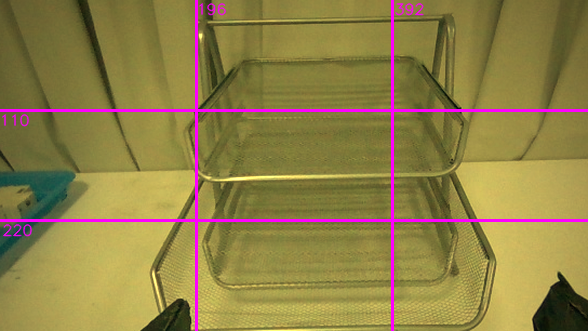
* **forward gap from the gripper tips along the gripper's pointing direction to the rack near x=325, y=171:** 0.281 meters.
